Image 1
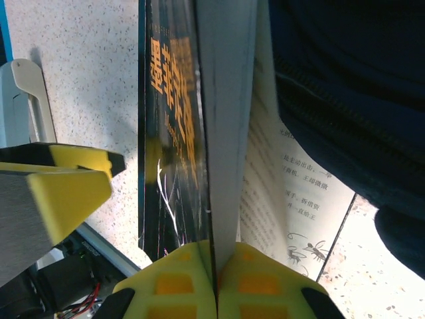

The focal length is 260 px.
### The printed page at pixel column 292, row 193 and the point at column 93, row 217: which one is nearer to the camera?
printed page at pixel column 292, row 193

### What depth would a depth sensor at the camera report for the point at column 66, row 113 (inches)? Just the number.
13.5

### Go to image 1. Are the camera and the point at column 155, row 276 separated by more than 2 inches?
yes

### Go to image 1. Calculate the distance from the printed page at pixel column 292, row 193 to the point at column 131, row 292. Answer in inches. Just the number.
4.7

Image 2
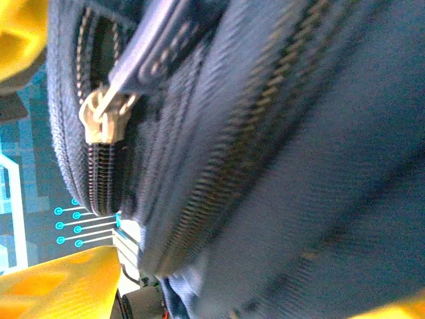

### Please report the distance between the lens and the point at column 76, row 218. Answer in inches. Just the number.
25.2

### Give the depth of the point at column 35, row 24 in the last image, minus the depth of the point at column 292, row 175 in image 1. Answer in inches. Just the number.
-3.7

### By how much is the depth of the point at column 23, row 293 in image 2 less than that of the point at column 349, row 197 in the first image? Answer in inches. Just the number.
2.7

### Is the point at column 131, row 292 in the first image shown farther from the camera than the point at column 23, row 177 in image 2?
no

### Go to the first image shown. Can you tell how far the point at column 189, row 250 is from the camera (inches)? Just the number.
3.3

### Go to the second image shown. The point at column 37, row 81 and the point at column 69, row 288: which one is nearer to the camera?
point at column 69, row 288

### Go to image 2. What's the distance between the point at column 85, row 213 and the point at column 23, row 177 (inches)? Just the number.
6.3

